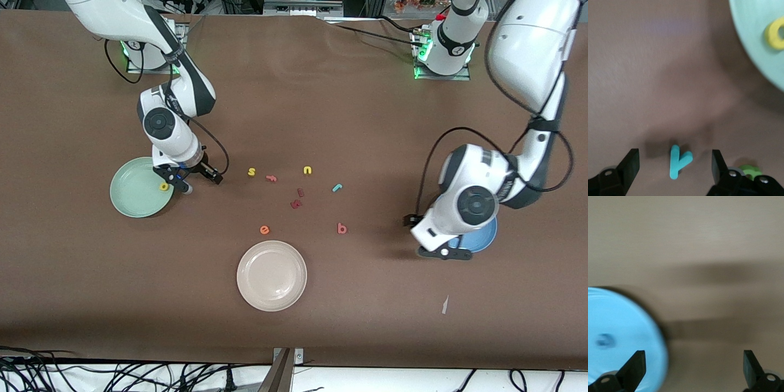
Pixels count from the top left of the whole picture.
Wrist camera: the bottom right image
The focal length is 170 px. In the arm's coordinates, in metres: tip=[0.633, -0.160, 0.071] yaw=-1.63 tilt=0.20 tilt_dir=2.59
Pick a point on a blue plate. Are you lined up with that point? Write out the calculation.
Blue plate: at (601, 328)
Spot straight below the gripper: (703, 319)
Offset right in the picture: about -0.156 m
Offset up in the picture: about -0.016 m
Picture right, in the arm's axes = (cos(yaw), sin(yaw)) = (cos(-1.63), sin(-1.63)) = (-0.059, -0.998)
Picture up, in the arm's axes = (-sin(yaw), cos(yaw)) = (0.998, -0.059)
Move = offset right * picture right + offset up * picture up = -0.156 * (-0.059, -0.998) + (-0.016) * (0.998, -0.059) = (-0.007, 0.157) m
New position = tip + move = (0.633, -0.160) + (-0.007, 0.157) = (0.626, -0.003) m
Distance to move = sqrt((-0.007)^2 + 0.157^2) = 0.157 m
Lined up (within 0.02 m)? 0.157 >= 0.02, so no
